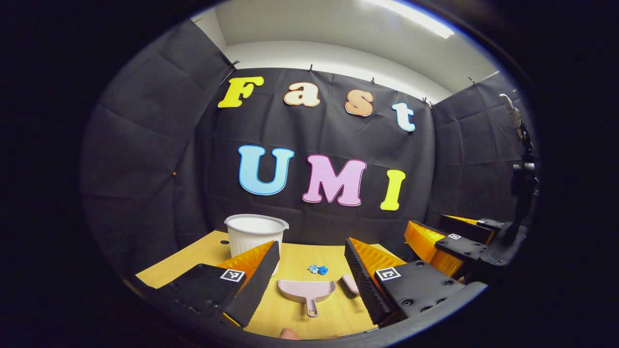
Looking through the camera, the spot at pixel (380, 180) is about 34.5in away.
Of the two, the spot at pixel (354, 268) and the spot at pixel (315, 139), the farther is the spot at pixel (315, 139).
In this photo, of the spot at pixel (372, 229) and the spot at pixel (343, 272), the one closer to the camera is the spot at pixel (343, 272).
